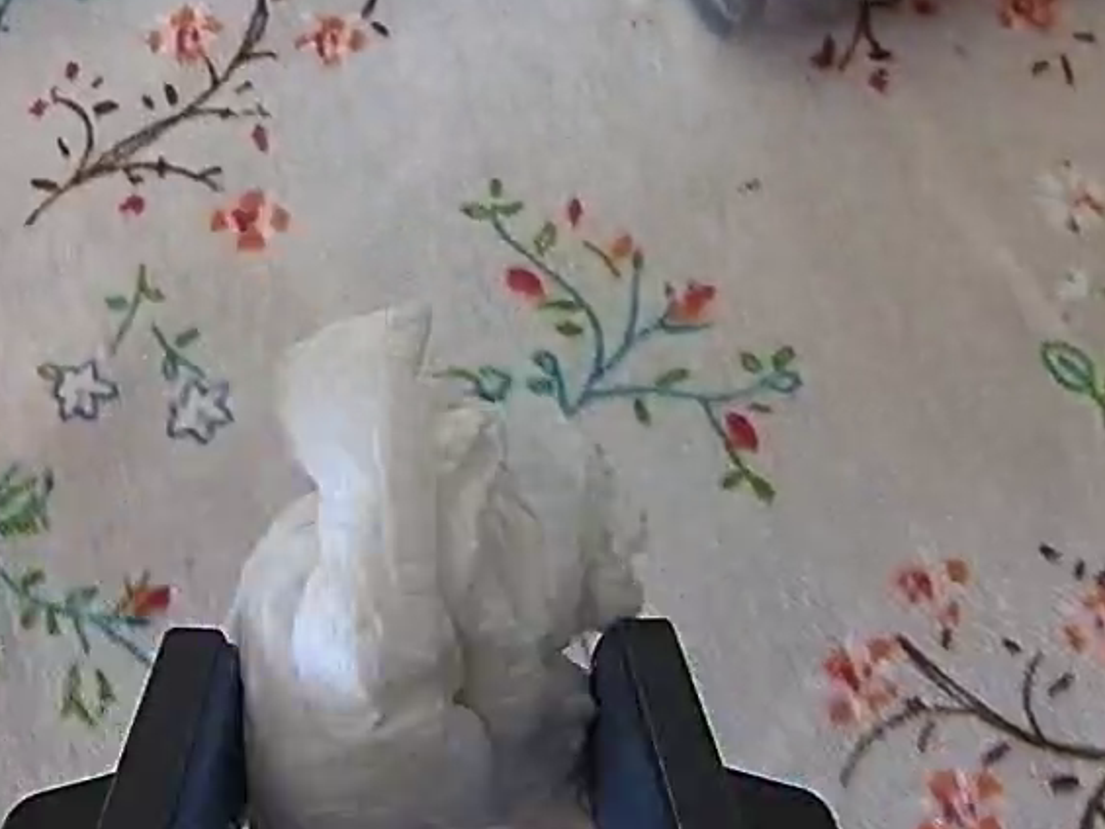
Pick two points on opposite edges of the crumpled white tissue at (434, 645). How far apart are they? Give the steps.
True span: about 3.1 cm
Opposite edges: (227, 615), (589, 669)
Apparent span = sqrt((589 - 227)^2 + (669 - 615)^2) = 366 px
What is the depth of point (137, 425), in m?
0.199
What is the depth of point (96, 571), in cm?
19.0
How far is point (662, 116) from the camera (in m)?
0.204
